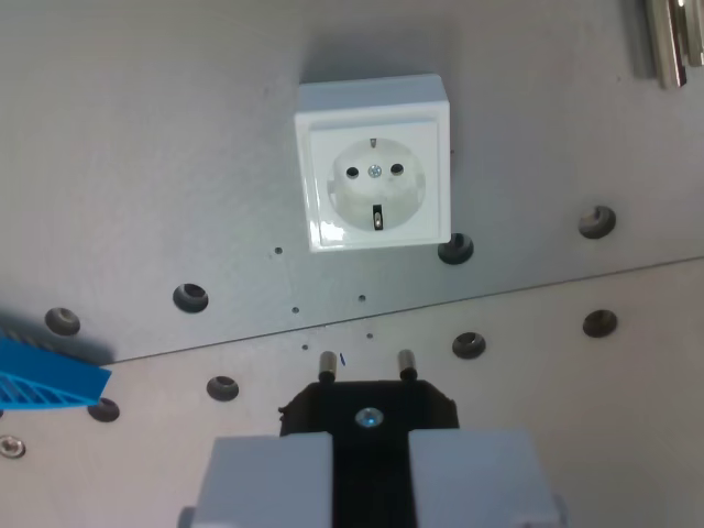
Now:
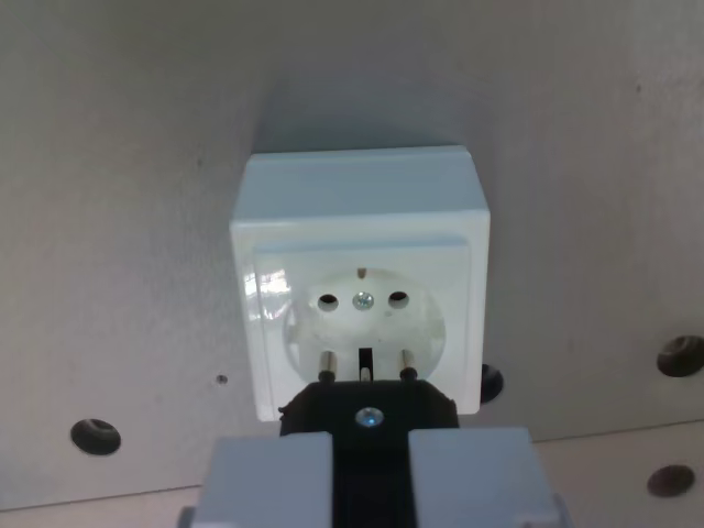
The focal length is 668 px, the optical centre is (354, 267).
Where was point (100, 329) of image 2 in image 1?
[197, 214]
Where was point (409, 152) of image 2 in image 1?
[402, 78]
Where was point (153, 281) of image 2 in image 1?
[233, 177]
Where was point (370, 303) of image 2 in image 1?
[379, 173]
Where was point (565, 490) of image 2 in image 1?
[523, 332]
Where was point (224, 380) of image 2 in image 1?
[280, 250]
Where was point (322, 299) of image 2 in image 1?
[349, 172]
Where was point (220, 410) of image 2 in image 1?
[277, 275]
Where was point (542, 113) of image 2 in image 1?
[487, 50]
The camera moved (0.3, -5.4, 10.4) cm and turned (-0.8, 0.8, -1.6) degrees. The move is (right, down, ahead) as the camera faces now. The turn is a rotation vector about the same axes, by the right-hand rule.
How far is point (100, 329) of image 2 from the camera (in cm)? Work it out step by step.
In image 1: (197, 214)
Lens distortion: small
With the camera's turn undone = (197, 214) rotated by (0.8, -0.8, 1.6) degrees = (189, 200)
Shift in y = 200 - 329 = -129 px
Pixels from centre = 200 - 267 = -67 px
Depth = (focal length * move down - pixels from centre * move ahead) / shift = (668 * (-5.4) - (-67) * 10.4) / (-129) = (-3607.2 - (-696.8)) / (-129) = -2910.4 / (-129) = 22.6 cm
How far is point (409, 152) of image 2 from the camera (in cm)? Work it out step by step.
In image 1: (402, 78)
Lens distortion: small
With the camera's turn undone = (402, 78) rotated by (0.8, -0.8, 1.6) degrees = (398, 69)
Shift in y = 69 - 152 = -83 px
Pixels from centre = 69 - 267 = -198 px
Depth = (focal length * move down - pixels from centre * move ahead) / shift = (668 * (-5.4) - (-198) * 10.4) / (-83) = (-3607.2 - (-2059.2)) / (-83) = -1548 / (-83) = 18.7 cm
